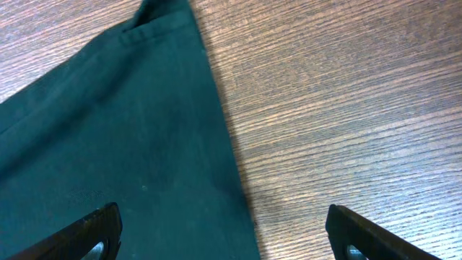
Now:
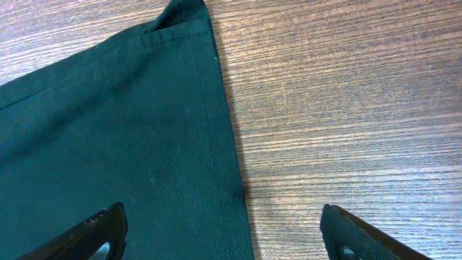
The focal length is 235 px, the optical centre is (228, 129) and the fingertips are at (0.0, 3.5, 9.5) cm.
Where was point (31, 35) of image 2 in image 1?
out of view
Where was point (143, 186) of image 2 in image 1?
[136, 194]
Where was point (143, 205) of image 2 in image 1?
[138, 214]
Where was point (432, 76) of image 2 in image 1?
[371, 36]
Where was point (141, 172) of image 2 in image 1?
[132, 180]
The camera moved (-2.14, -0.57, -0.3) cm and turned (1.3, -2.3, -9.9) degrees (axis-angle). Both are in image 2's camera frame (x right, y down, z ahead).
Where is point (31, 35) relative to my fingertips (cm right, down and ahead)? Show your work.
Same point in image 1: out of view, so can't triangulate
Depth by eye ~ 19.5 cm
Right of the camera ~ -16.6 cm
Down from the camera ~ -7.9 cm
Offset = (right, down, depth) - fingertips = (-16.6, -7.9, 19.5) - (0.0, 3.5, 9.5) = (-16.6, -11.4, 10.0) cm
If I closed now, would that point be between the fingertips? no
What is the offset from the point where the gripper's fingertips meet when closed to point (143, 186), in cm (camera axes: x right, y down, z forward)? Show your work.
Same point in image 1: (136, 194)
Lens distortion: small
Corrected for the turn = (136, 194) rotated by (-1.3, 2.3, 9.9) degrees = (136, 183)
Shift in x = 136 - 143 = -7 px, too small to triangulate
Depth by eye ~ 16.3 cm
Right of the camera = (x - centre x) * depth / focal length = (143 - 228) * 16.3 / 235 = -5.9 cm
Down from the camera = (y - centre y) * depth / focal length = (186 - 129) * 16.3 / 235 = 4.0 cm
Offset = (right, down, depth) - fingertips = (-5.9, 4.0, 16.3) - (0.0, 3.5, 9.5) = (-5.9, 0.5, 6.8) cm
If I closed now, would that point be between the fingertips? no
